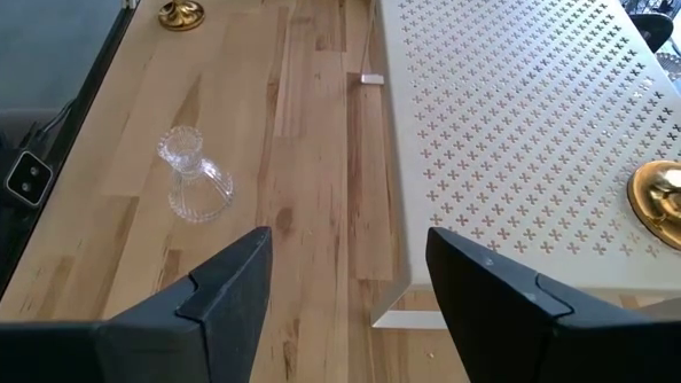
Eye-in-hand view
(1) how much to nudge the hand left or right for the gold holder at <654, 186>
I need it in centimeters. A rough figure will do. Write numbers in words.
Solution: right by twenty centimetres
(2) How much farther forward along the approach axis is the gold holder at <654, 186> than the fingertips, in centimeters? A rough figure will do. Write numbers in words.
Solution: twelve centimetres
